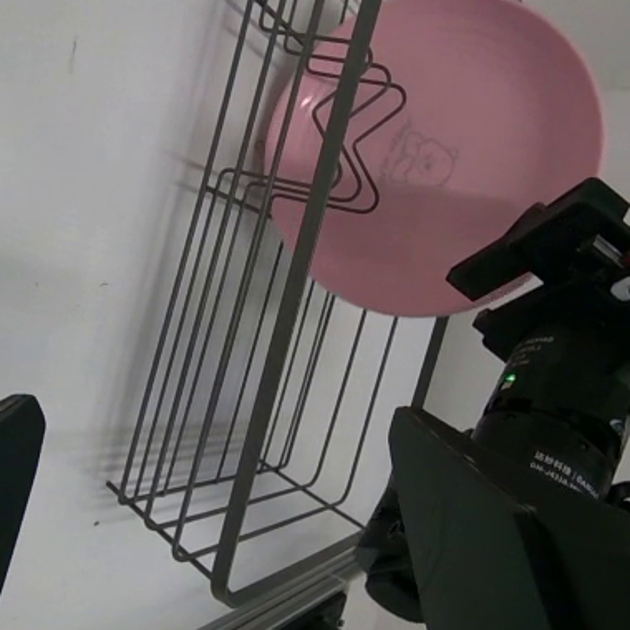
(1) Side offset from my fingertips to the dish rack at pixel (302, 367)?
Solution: 6.0 cm to the right
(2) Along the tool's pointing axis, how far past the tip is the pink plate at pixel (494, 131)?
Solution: 26.8 cm
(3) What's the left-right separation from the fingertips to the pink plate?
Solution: 15.9 cm to the right
